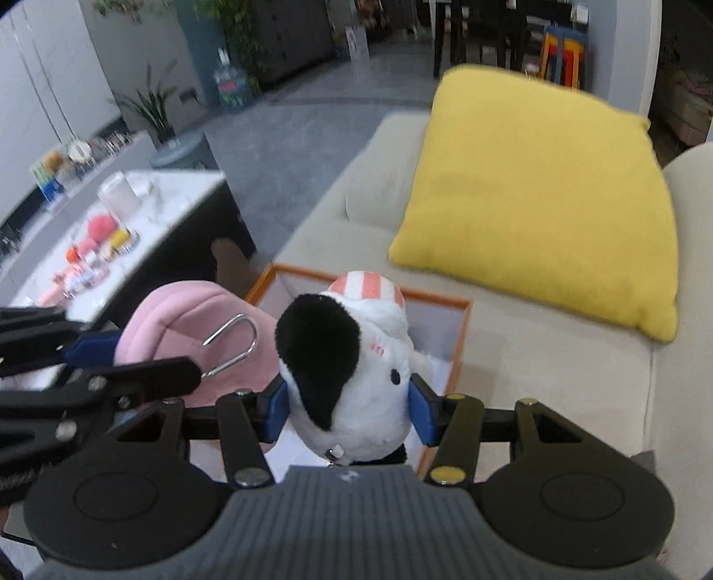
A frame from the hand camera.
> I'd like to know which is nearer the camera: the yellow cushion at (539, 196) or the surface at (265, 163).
yellow cushion at (539, 196)
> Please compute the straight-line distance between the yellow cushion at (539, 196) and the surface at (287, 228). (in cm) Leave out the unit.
110.5
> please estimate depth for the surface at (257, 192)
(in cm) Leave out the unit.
154.0
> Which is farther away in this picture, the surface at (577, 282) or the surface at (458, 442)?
surface at (577, 282)
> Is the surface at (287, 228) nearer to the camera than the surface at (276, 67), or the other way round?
surface at (287, 228)
